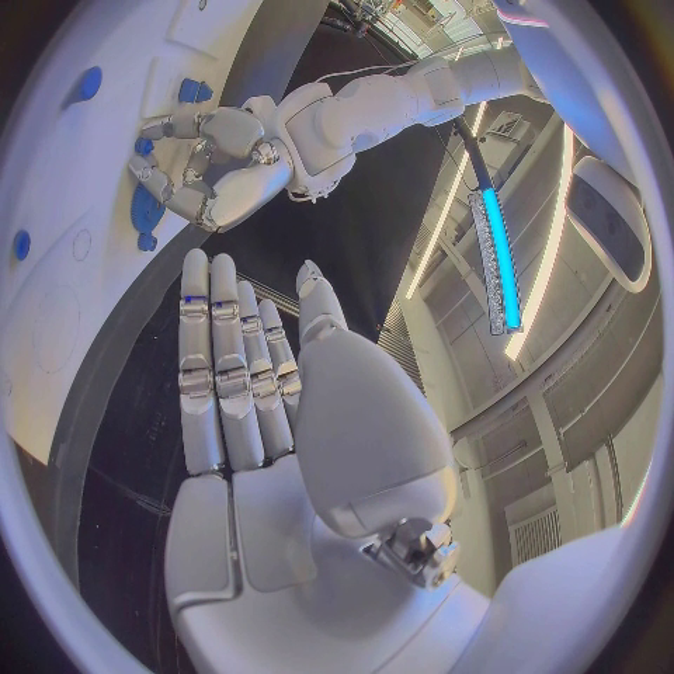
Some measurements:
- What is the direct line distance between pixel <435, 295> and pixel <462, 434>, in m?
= 1.81
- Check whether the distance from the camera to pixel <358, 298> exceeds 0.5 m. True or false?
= True.
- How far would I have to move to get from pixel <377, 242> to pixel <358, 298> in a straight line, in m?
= 0.30
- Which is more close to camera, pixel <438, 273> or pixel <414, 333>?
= pixel <414, 333>
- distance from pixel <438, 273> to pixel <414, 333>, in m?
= 1.30
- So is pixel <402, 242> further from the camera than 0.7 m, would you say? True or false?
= True.
